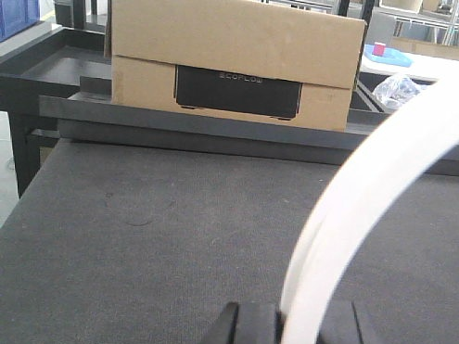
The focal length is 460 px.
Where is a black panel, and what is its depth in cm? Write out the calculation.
Pixel: (237, 87)
Endpoints: (175, 85), (299, 102)
Size in pixels = sqrt((299 - 175)^2 + (102 - 85)^2) = 125 px
True size ≈ 24.1 cm
Distance = focal length * true size / size in pixels = 460 * 24.1 / 125 = 88.7 cm
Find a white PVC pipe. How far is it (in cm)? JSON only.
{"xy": [407, 130], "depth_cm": 8.5}
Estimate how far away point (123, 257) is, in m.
0.60
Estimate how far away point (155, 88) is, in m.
0.86
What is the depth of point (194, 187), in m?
0.79
